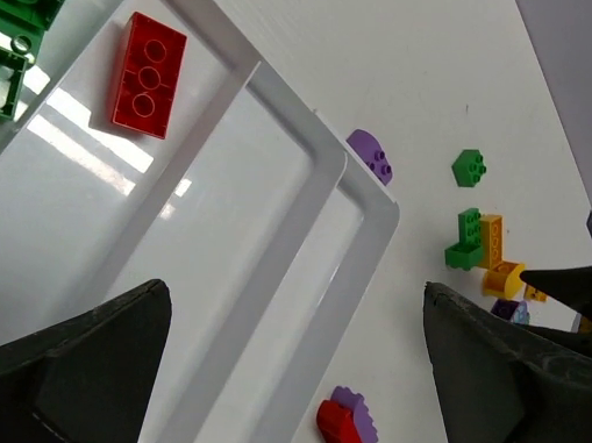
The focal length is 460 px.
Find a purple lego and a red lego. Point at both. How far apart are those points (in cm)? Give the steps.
Purple lego: at (364, 143), depth: about 40.3 cm
Red lego: at (152, 49), depth: about 26.4 cm
Offset across the image: about 14.1 cm
Depth offset = 40.3 - 26.4 = 13.9 cm
Distance = sqrt(offset across the image^2 + depth offset^2) = sqrt(14.1^2 + 13.9^2) = 19.8 cm
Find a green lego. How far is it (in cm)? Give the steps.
Location: (468, 169)
Opposite edges: (463, 150), (475, 185)
Size in the image = sqrt((475 - 463)^2 + (185 - 150)^2) = 37 px
True size: about 4.3 cm
Distance from the camera = focal length * true size / size in the image = 460 * 4.3 / 37 = 53.5 cm
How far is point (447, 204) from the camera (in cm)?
53.0
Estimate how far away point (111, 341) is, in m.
0.107
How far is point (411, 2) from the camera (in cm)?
43.7
